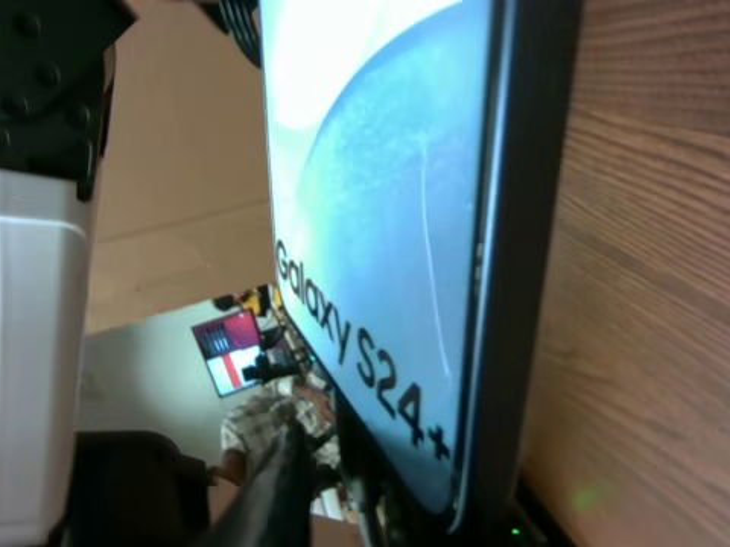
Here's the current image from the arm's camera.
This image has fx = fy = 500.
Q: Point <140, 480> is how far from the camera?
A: Approximately 283mm
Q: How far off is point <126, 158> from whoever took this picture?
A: Approximately 834mm
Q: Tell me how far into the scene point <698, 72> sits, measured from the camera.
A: Approximately 204mm
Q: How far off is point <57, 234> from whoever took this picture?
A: Approximately 178mm
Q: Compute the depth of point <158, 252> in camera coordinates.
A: Approximately 923mm
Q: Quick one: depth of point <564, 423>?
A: Approximately 374mm
